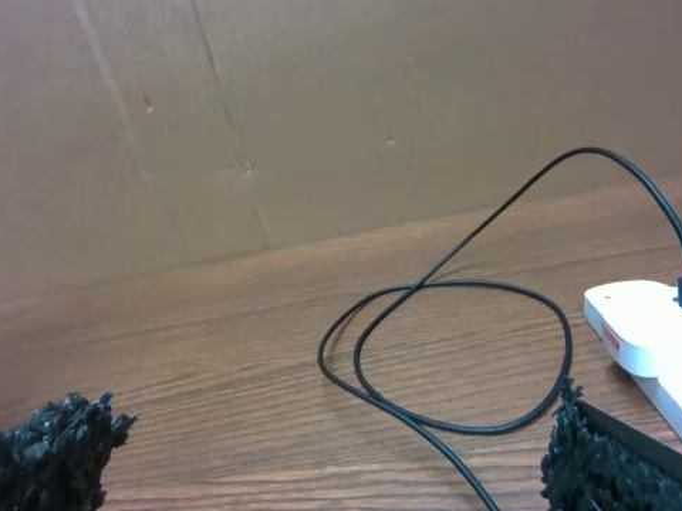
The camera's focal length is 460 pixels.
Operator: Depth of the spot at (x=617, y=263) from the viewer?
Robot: 0.434 m
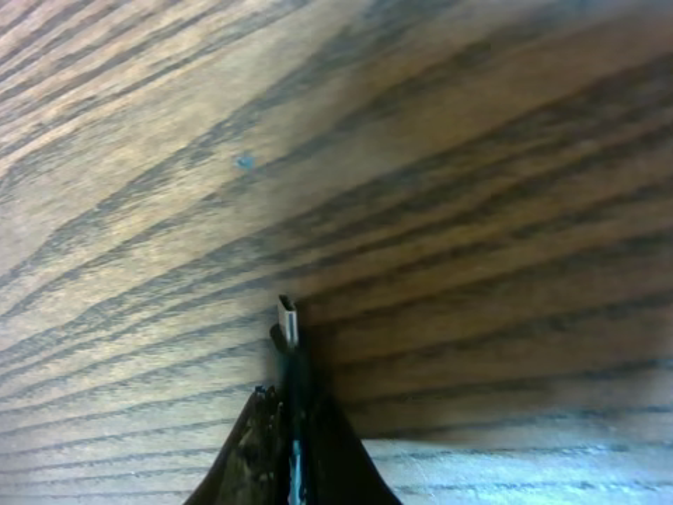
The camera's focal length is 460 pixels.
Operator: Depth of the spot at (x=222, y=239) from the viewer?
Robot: 0.094 m
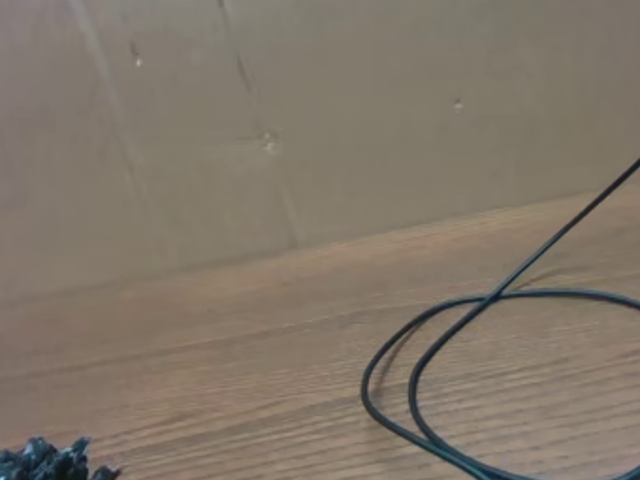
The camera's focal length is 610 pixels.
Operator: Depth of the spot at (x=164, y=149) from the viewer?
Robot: 0.647 m
